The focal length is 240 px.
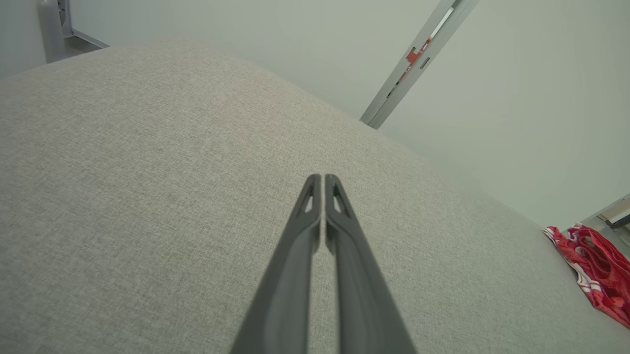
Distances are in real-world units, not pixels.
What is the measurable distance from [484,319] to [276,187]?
255 mm

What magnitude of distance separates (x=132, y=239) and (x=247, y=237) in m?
0.078

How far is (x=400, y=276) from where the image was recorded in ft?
0.757

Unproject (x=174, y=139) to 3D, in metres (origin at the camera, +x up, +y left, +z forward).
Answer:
(0.028, 0.133, 0.226)

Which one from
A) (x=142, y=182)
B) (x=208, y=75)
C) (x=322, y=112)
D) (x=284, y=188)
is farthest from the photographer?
(x=322, y=112)

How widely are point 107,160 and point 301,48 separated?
0.617 meters

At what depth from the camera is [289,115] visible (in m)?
0.342

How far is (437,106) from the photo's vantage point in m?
0.730

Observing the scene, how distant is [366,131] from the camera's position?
0.440 m

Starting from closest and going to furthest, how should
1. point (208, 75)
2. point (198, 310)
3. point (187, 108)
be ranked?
1. point (198, 310)
2. point (187, 108)
3. point (208, 75)

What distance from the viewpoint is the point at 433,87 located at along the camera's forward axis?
2.294 ft

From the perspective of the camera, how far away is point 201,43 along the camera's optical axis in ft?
1.361

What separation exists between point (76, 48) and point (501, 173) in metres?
1.513

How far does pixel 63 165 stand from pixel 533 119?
1.023 metres

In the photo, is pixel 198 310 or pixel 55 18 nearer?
pixel 198 310

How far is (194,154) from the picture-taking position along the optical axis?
0.737ft

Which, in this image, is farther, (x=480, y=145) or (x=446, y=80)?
(x=480, y=145)

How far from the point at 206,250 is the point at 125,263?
0.049 meters

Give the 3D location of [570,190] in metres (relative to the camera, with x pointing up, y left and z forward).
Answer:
(-0.078, -0.936, 0.832)

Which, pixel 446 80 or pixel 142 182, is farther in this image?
pixel 446 80

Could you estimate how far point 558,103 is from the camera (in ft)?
2.199

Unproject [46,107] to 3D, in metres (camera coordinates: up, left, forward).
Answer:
(0.054, 0.233, 0.197)

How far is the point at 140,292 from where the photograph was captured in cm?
14.4
